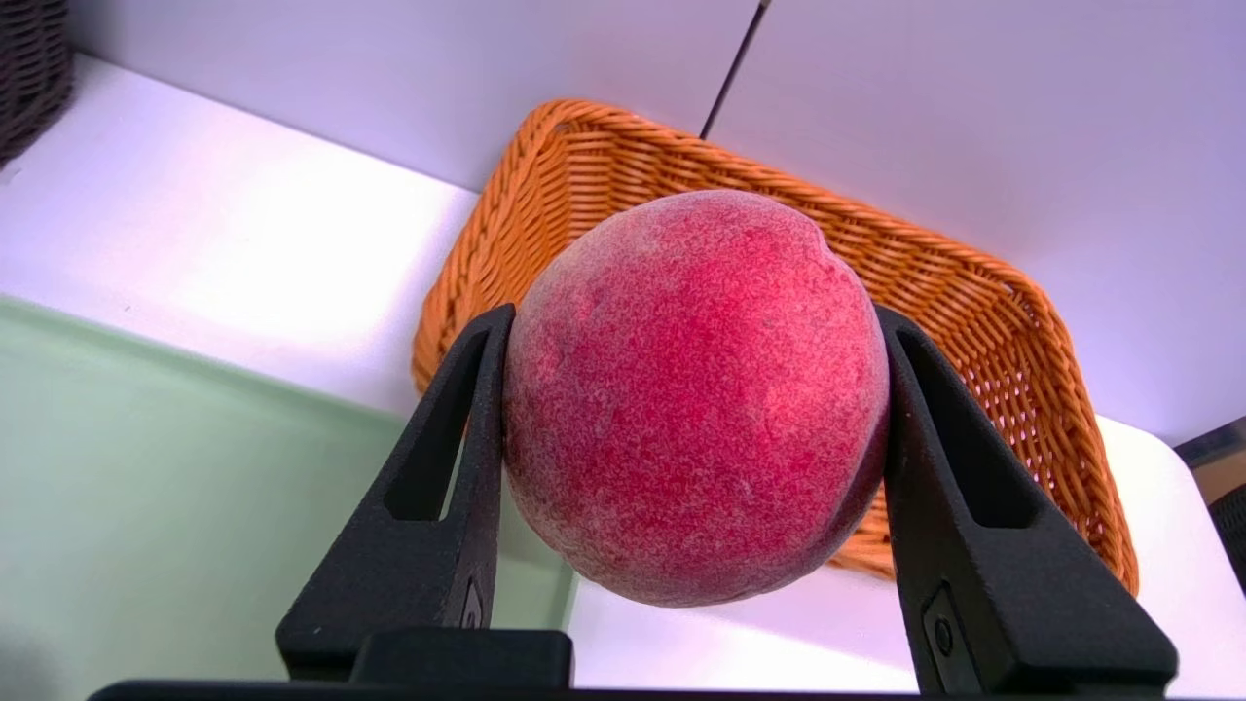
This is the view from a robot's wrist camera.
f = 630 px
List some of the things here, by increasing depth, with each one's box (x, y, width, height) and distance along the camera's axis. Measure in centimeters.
light green tray: [0, 297, 574, 404], 23.8 cm
orange wicker basket: [412, 100, 726, 495], 32.3 cm

